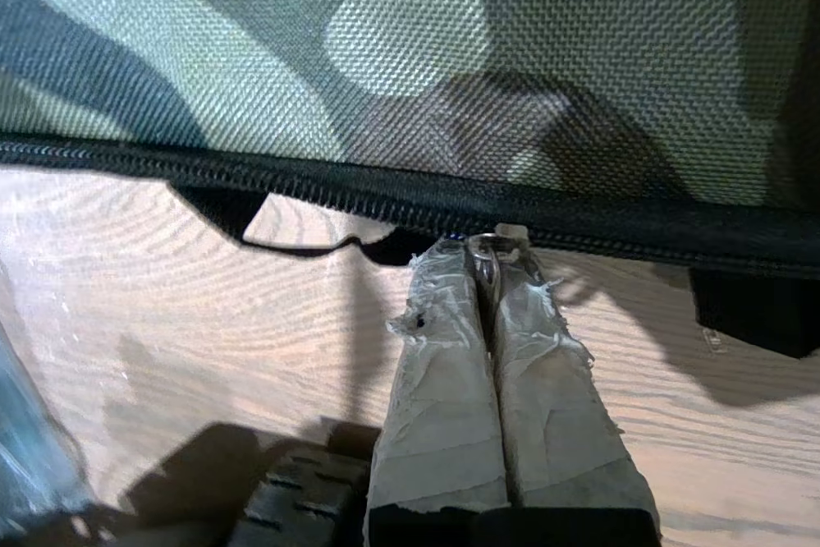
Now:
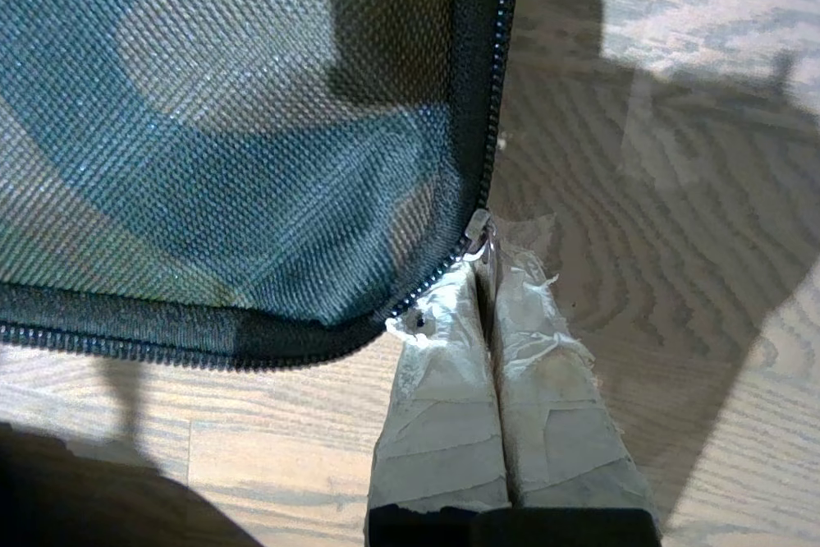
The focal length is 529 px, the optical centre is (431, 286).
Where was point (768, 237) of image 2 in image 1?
out of view
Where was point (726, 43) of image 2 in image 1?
out of view
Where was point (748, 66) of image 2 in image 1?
out of view
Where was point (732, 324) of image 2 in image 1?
out of view
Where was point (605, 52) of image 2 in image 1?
out of view
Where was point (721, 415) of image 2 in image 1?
out of view
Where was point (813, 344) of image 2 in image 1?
out of view
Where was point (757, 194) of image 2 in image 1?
out of view
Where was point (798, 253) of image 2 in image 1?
out of view
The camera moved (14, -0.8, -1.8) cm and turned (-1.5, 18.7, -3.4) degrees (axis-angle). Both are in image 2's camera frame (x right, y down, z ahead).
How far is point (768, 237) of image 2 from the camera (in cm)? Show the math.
Match in image 1: out of view, so can't triangulate
Depth ≈ 29.8 cm
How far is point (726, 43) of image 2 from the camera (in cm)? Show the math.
Match in image 1: out of view, so can't triangulate
Depth ≈ 25.9 cm
